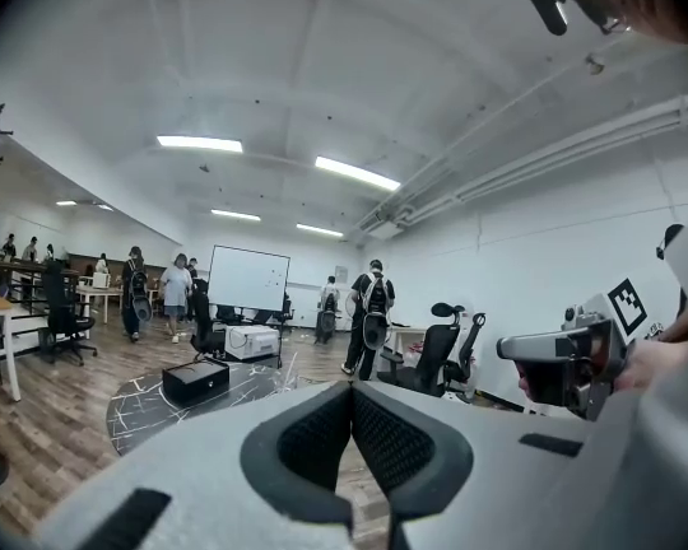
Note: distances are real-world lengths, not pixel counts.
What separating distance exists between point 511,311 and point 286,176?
455.3cm

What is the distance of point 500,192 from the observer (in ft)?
7.49

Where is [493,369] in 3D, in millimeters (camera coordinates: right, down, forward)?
(1950, 1213, 1939)

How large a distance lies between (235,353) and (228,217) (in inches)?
200.64

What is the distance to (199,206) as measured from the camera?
4673 mm

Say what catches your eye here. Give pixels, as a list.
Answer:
- table (150, 406)

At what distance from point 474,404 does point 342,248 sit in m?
5.41

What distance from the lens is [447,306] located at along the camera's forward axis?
4.684ft

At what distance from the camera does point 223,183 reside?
3961 mm

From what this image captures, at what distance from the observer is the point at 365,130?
257.1 centimetres

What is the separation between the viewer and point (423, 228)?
390.2 cm

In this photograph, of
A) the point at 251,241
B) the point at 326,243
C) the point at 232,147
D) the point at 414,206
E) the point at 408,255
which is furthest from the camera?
the point at 326,243

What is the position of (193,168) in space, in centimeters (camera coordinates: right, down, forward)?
(-326.1, -235.3, 328.3)

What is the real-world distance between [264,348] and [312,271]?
4.32 meters

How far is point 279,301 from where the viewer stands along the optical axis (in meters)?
3.00

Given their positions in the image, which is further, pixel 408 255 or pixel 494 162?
pixel 408 255

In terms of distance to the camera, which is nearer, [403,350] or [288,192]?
[403,350]

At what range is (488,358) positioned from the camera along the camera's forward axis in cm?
205.0
